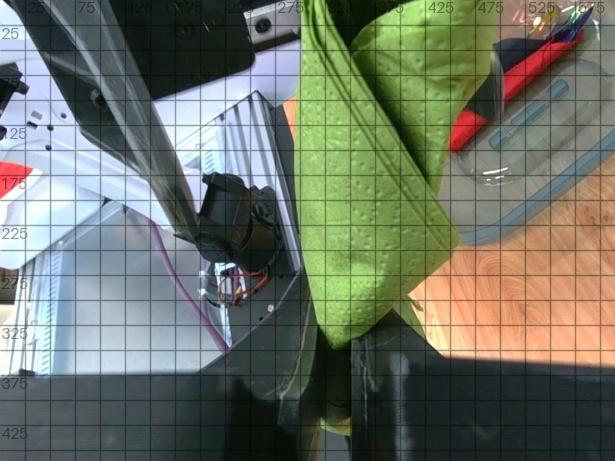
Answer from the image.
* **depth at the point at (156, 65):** 16 centimetres.
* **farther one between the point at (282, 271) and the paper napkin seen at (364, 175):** The point at (282, 271).
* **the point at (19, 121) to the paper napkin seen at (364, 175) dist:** 46 centimetres.
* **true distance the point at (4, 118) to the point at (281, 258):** 34 centimetres.
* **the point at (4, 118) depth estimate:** 44 centimetres.
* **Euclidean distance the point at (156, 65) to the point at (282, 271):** 49 centimetres.
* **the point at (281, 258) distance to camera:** 65 centimetres.
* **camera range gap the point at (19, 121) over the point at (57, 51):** 30 centimetres.
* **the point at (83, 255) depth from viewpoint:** 92 centimetres.
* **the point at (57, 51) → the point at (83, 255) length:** 84 centimetres.
